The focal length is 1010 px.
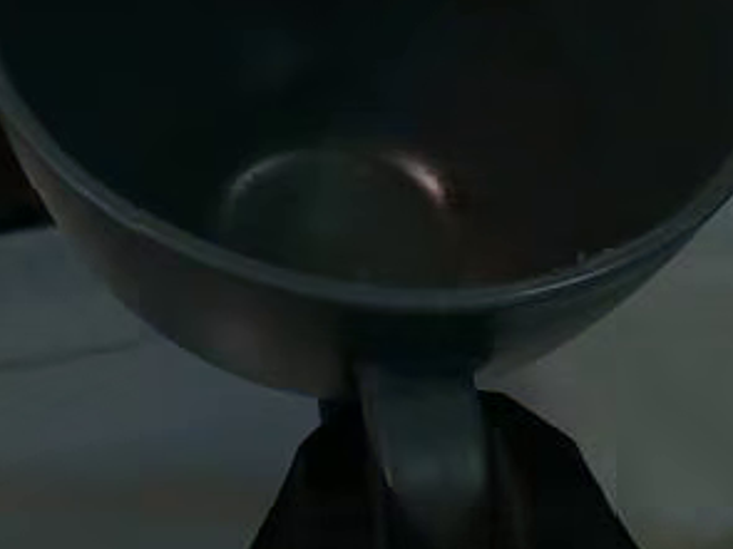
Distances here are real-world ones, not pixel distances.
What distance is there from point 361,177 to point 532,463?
0.092 metres

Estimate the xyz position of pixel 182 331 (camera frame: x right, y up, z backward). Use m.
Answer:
(-0.019, -0.006, -0.103)

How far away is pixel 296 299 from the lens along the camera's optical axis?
0.086 m

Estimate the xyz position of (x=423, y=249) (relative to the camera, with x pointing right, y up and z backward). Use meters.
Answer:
(0.009, 0.004, -0.162)

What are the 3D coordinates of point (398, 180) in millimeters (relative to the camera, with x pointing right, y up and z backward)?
(5, 16, -174)

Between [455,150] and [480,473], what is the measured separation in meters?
0.091

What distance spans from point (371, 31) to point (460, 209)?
3.3cm

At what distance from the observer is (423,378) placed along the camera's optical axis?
0.094m

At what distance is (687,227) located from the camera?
94 mm

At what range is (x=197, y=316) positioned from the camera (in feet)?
0.319

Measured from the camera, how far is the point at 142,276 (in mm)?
94

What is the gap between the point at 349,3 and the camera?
16.0cm

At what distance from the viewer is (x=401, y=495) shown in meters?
0.085

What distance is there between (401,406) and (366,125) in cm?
9.1

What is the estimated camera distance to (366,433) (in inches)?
3.62

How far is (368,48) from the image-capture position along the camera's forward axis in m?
0.166
